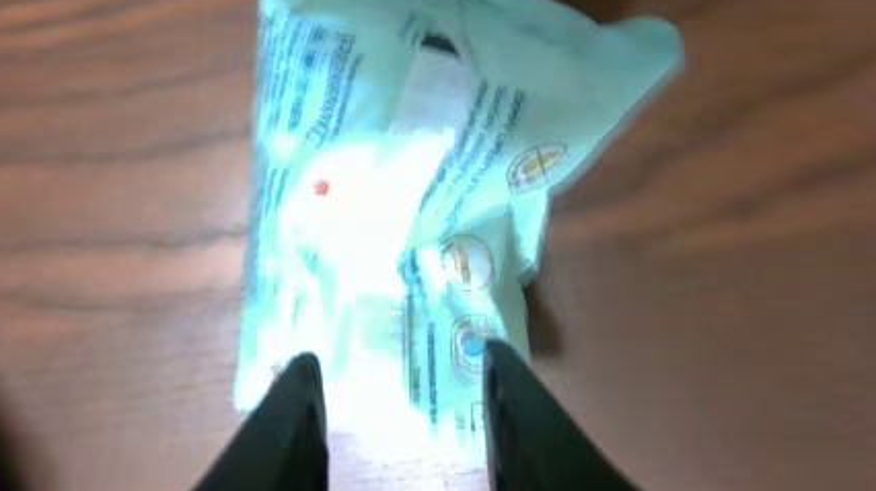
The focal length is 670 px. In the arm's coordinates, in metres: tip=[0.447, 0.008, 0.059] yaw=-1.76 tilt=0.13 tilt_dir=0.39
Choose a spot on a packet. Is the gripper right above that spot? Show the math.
Packet: at (451, 91)
Going straight down, the gripper lands at: (393, 302)
Error right in the image ≈ 0.009 m
Error up in the image ≈ 0.039 m
Image right, in the arm's axes = (cos(yaw), sin(yaw)) = (cos(-1.76), sin(-1.76)) = (-0.188, -0.982)
Image up, in the arm's axes = (-sin(yaw), cos(yaw)) = (0.982, -0.188)
Move = error right × image right + error up × image up = 0.009 × (-0.188, -0.982) + 0.039 × (0.982, -0.188) = (0.037, -0.016) m
Target = tip + move = (0.447, 0.008) + (0.037, -0.016) = (0.484, -0.008) m
Length of the move = √(0.037² + (-0.016)²) = 0.040 m
Lined up (within 0.02 m)? 0.040 ≥ 0.02, so no
